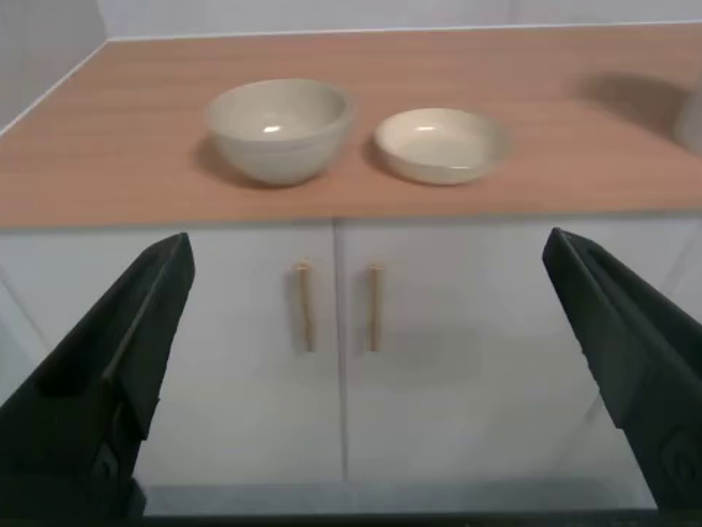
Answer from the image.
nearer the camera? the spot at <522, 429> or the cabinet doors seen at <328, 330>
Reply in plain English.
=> The cabinet doors seen at <328, 330>, by the look of it.
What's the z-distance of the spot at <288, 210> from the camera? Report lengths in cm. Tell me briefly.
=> Depth: 47.0 centimetres.
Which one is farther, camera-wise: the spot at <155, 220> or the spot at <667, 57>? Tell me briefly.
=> Farther: the spot at <667, 57>
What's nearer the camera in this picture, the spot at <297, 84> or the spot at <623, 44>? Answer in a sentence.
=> The spot at <297, 84> is nearer the lens.
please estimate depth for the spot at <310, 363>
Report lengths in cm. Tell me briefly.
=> About 67.5 centimetres from the camera.
